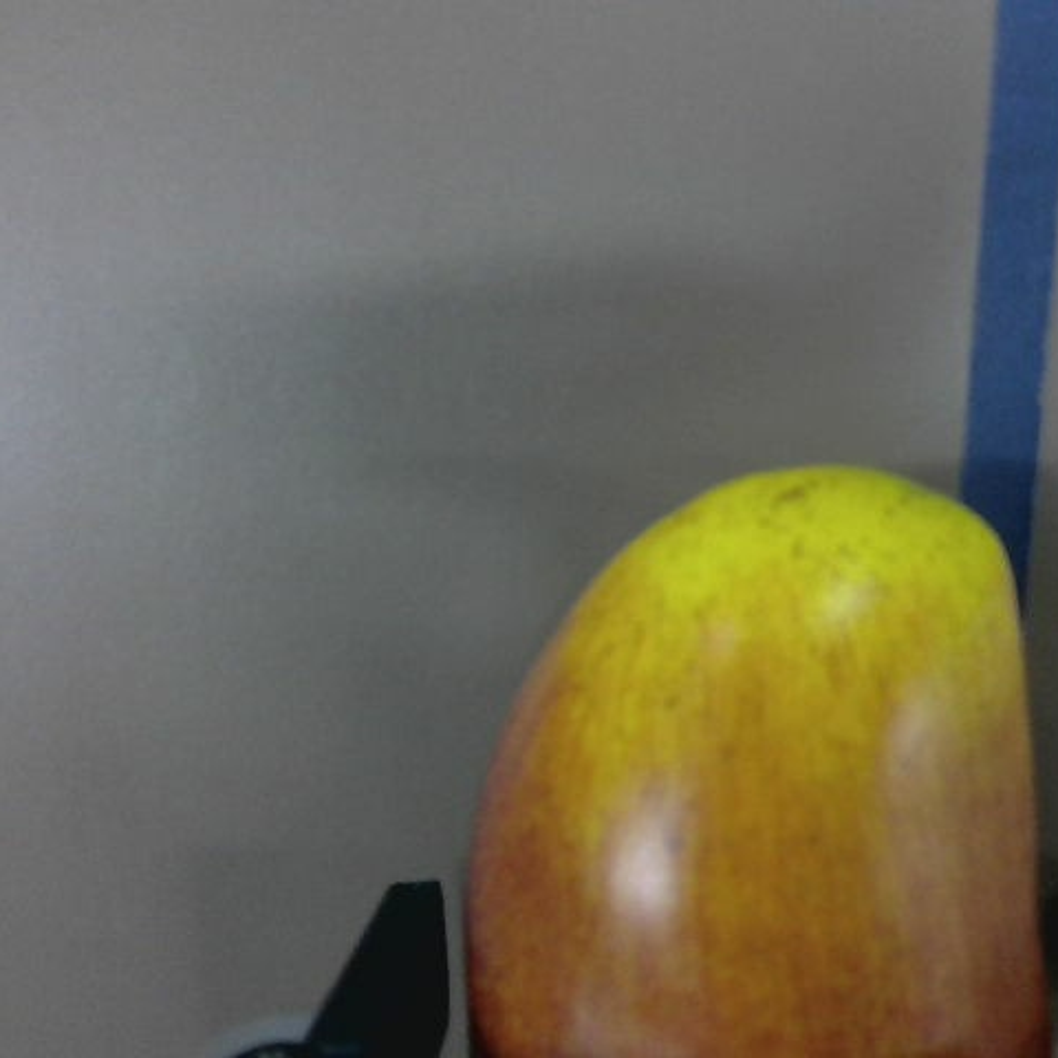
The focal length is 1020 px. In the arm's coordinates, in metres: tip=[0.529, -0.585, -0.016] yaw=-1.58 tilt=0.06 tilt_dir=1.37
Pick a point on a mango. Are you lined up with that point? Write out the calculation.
Mango: pixel (763, 772)
Going straight down, the gripper lands at: (748, 899)
Gap right in the picture ≈ 0.002 m
Gap up in the picture ≈ 0.038 m
Picture right, in the arm's axes = (cos(yaw), sin(yaw)) = (cos(-1.58), sin(-1.58)) = (-0.009, -1.000)
Picture up, in the arm's axes = (-sin(yaw), cos(yaw)) = (1.000, -0.009)
Move = gap right * picture right + gap up * picture up = 0.002 * (-0.009, -1.000) + 0.038 * (1.000, -0.009) = (0.038, -0.002) m
Goal = tip + move = (0.529, -0.585) + (0.038, -0.002) = (0.567, -0.587) m
Distance to move = sqrt(0.038^2 + (-0.002)^2) = 0.038 m
Lined up (within 0.02 m)? 0.038 >= 0.02, so no
